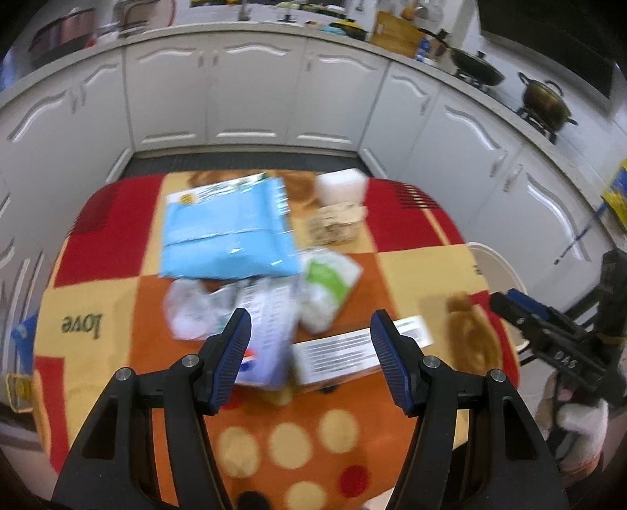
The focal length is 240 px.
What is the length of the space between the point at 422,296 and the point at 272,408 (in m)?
0.196

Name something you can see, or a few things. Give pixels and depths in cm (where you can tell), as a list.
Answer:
- white foam block (340, 186): 28.8 cm
- large light-blue pouch (227, 234): 16.9 cm
- brownish crumpled wrapper (334, 226): 24.5 cm
- crumpled clear plastic bag (188, 310)
- long white carton (361, 349): 15.1 cm
- patterned tablecloth (411, 271): 27.6 cm

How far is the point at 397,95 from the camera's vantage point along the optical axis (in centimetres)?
98.9

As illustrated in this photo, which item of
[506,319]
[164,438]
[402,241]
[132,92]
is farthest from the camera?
[132,92]

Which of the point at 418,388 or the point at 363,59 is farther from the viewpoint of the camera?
the point at 363,59

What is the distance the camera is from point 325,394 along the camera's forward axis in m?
0.173

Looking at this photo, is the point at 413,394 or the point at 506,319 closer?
the point at 413,394

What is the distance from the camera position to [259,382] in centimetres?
13.7

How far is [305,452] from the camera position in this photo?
138 millimetres

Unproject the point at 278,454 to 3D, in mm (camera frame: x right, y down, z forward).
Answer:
(-26, 148, 134)

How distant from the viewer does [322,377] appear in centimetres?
13.3

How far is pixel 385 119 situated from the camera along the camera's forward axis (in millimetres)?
1125

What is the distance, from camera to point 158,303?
186 millimetres

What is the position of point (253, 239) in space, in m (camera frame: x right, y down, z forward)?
(-0.044, -0.012, 0.175)

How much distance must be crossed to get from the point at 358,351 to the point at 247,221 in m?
0.122

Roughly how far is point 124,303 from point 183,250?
94 mm

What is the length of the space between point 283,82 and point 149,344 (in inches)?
49.94

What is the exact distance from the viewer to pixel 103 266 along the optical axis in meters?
0.188
